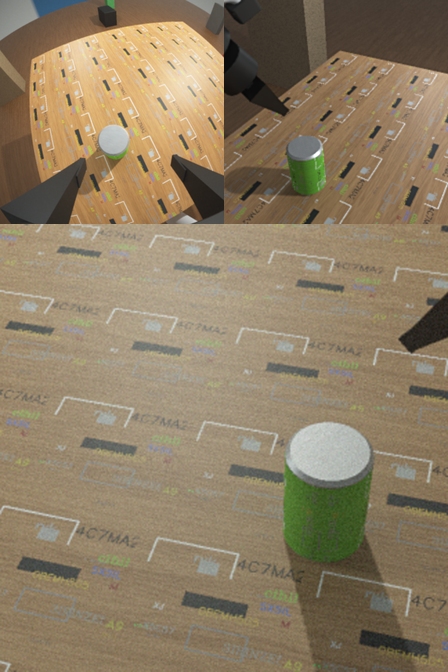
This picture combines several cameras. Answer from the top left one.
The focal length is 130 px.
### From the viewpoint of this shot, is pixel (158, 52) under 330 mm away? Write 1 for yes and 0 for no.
0

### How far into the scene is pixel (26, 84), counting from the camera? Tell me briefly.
Relative to the camera, pixel (26, 84) sits at a depth of 1581 mm.

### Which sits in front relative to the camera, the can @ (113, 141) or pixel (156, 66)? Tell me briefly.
The nearer to the camera, of the can @ (113, 141) and pixel (156, 66), is the can @ (113, 141).

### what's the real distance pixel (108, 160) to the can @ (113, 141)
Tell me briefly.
The can @ (113, 141) lies at a distance from pixel (108, 160) of about 118 mm.

